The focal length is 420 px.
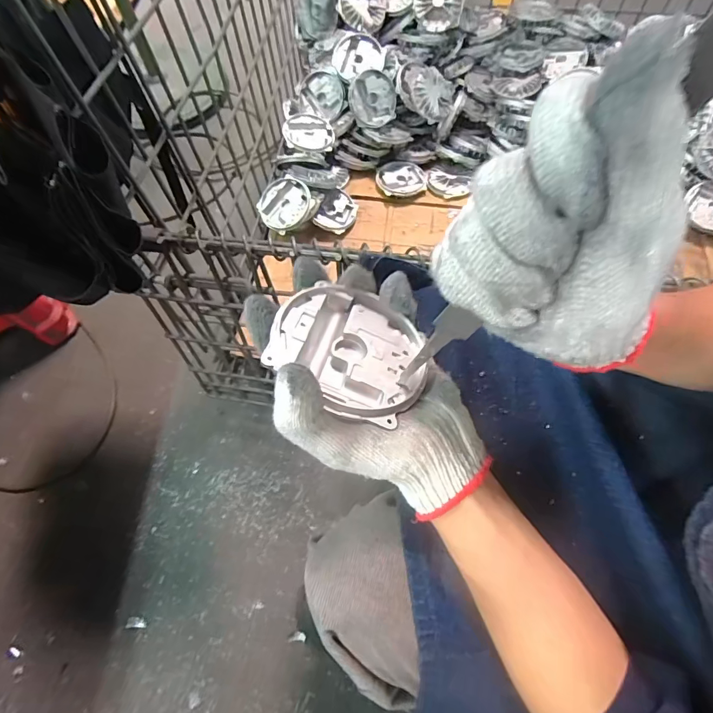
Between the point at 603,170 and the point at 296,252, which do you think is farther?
the point at 296,252

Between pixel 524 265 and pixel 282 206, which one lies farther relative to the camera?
pixel 282 206

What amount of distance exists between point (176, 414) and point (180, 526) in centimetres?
22.7

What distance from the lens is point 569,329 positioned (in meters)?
0.203

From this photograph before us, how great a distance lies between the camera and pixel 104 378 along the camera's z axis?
92.0 cm

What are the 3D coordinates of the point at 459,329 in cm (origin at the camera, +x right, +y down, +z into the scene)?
(6.0, -1.6, 24.8)

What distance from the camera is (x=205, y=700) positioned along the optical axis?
2.184 feet

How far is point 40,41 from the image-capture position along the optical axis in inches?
14.69

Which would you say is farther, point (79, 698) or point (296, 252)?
point (79, 698)

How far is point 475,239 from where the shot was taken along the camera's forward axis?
18.7 centimetres

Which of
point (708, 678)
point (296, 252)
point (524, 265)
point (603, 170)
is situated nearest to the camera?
point (603, 170)

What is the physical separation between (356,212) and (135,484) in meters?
0.724

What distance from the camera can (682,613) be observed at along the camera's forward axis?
0.951ft

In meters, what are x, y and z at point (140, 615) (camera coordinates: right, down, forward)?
(-0.367, 0.440, 0.720)

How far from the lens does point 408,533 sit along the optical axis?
0.313 meters

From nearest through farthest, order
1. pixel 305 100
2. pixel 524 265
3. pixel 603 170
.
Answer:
pixel 603 170, pixel 524 265, pixel 305 100

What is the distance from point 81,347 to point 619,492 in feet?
3.362

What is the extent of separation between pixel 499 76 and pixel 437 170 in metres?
0.289

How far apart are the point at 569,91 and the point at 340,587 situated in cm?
30.9

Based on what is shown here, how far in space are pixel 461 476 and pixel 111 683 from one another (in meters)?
0.766

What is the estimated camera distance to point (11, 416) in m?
0.906

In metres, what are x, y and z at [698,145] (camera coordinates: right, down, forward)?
(0.678, -0.418, 0.842)

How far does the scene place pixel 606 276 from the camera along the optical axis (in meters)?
0.179
